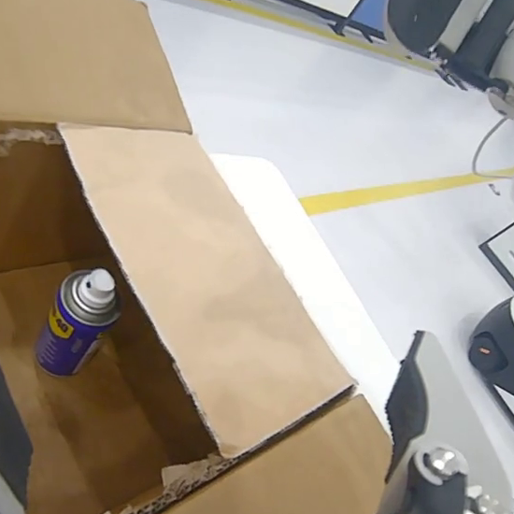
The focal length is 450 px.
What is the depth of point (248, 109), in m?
2.171
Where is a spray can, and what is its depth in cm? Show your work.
Position in the image: (86, 311)
Edge pixels: (51, 308), (103, 334)
Span in pixels = √((103 − 51)² + (334 − 308)²) = 58 px
Actual span ≈ 3.9 cm
Depth = focal length × actual span ÷ span in pixels = 450 × 3.9 ÷ 58 = 30.3 cm
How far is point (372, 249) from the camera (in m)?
2.120
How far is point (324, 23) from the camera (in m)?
3.378
